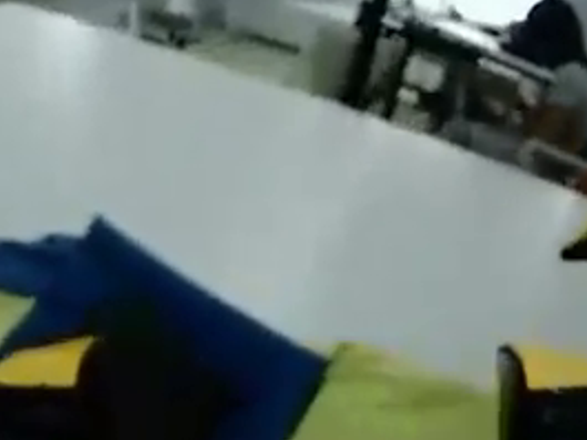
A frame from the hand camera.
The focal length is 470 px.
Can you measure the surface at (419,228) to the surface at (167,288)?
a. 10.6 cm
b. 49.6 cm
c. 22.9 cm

c.

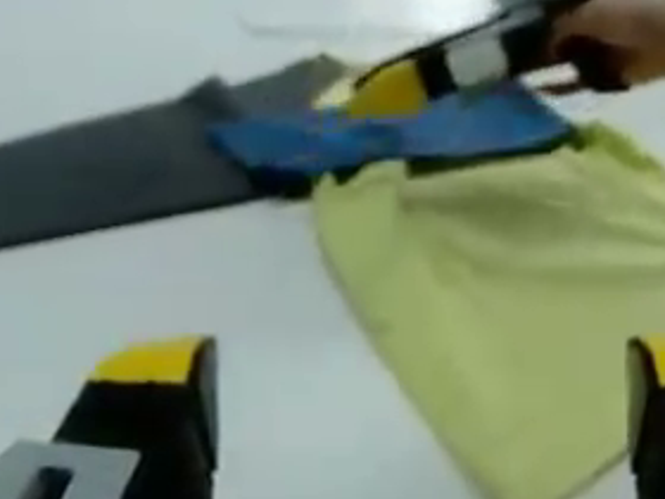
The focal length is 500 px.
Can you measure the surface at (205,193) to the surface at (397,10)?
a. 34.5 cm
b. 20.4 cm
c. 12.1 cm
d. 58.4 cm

d.

